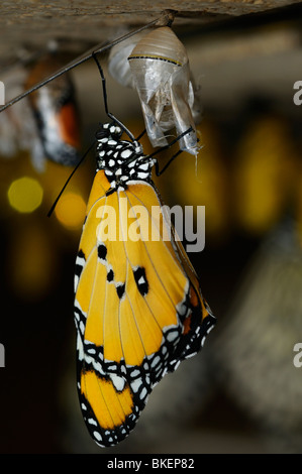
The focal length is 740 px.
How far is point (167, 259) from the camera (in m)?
0.119
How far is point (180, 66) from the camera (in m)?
0.109
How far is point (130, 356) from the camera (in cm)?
12.2
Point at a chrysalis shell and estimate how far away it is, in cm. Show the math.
Location: (165, 88)
Edges: (153, 30), (181, 148)
Span in pixels = sqrt((181 - 153)^2 + (148 - 30)^2) = 121 px
Physical span: about 1.8 cm
Distance from the camera = focal length * physical span / span in pixels = 740 * 1.8 / 121 = 11.0 cm
